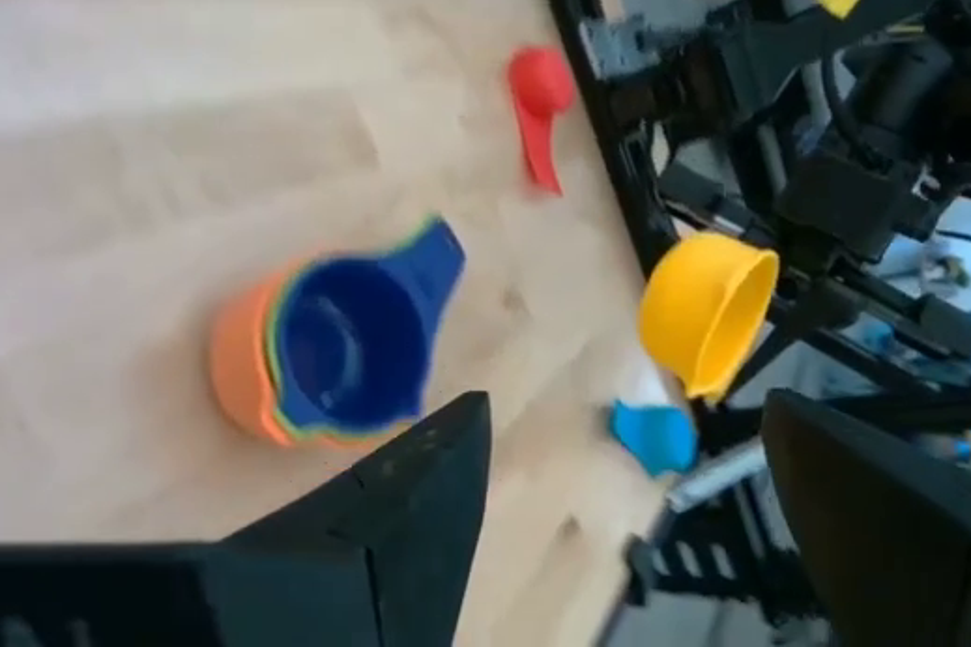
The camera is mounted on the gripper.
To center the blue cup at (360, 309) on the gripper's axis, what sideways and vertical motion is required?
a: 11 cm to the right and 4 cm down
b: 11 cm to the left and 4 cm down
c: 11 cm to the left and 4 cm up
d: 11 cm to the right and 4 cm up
b
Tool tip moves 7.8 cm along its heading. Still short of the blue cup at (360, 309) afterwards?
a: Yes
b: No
a
